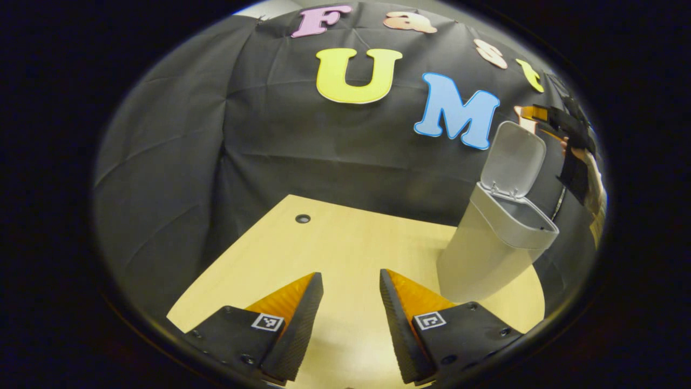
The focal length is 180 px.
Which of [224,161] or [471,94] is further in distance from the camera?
[224,161]

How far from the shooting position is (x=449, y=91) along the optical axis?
1.544 ft

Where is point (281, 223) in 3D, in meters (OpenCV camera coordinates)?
(-0.256, 0.107, 0.638)

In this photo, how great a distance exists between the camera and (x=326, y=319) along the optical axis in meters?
0.333

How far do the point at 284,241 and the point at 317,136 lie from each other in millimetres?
490

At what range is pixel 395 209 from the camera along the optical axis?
2.565 feet

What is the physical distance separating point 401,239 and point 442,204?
12.13 inches

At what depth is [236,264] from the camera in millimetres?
424

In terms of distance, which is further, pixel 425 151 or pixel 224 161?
pixel 224 161

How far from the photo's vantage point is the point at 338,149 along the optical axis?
69.1 cm

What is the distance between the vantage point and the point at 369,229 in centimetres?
66.1

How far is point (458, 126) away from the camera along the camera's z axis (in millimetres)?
543

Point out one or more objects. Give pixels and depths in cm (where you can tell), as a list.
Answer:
- wooden desktop [334, 246]: 56.9 cm
- garbage bin [493, 246]

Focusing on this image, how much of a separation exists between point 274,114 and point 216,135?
13.97 inches

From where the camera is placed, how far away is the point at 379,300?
39.5cm

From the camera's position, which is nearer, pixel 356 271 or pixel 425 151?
pixel 356 271

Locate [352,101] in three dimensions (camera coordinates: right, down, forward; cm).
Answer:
(2.4, -44.0, 57.9)

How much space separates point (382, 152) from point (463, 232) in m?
0.461
